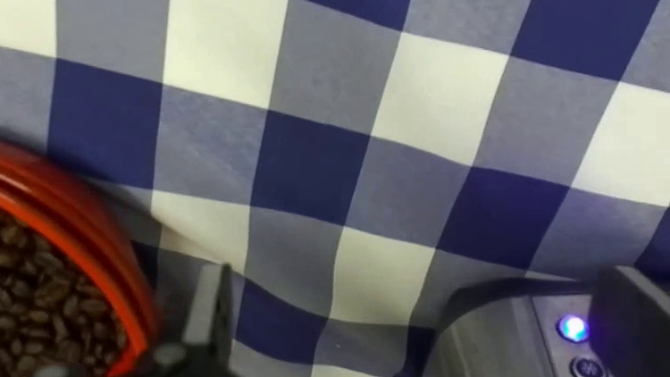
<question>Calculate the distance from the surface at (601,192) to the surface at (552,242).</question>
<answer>About 0.028 m apart.</answer>
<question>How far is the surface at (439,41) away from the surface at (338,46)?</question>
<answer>Roughly 0.035 m in a straight line.</answer>
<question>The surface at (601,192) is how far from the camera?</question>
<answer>Looks like 0.259 m.</answer>
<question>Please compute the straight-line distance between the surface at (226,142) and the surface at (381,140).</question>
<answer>I get 0.059 m.</answer>
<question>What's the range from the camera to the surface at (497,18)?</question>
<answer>Maybe 0.226 m.</answer>
